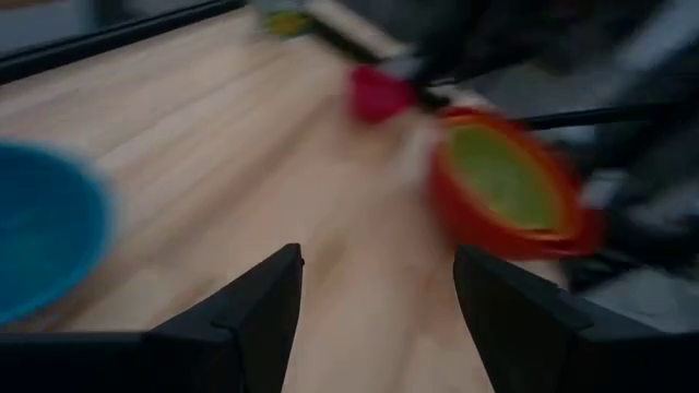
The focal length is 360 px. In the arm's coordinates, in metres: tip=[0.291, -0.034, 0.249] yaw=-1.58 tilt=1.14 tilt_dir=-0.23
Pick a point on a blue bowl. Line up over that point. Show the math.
Blue bowl: at (44, 234)
Going straight down, the gripper lands: below the picture
Gap right in the picture ≈ -0.182 m
Gap up in the picture ≈ 0.115 m
Picture right, in the arm's axes = (cos(yaw), sin(yaw)) = (cos(-1.58), sin(-1.58)) = (-0.009, -1.000)
Picture up, in the arm's axes = (-sin(yaw), cos(yaw)) = (1.000, -0.009)
Move = gap right * picture right + gap up * picture up = -0.182 * (-0.009, -1.000) + 0.115 * (1.000, -0.009) = (0.117, 0.181) m
Goal = tip + move = (0.291, -0.034) + (0.117, 0.181) = (0.408, 0.147) m
Distance to move = sqrt(0.117^2 + 0.181^2) = 0.216 m
Lined up to begin with (within 0.02 m)? 0.216 >= 0.02, so no
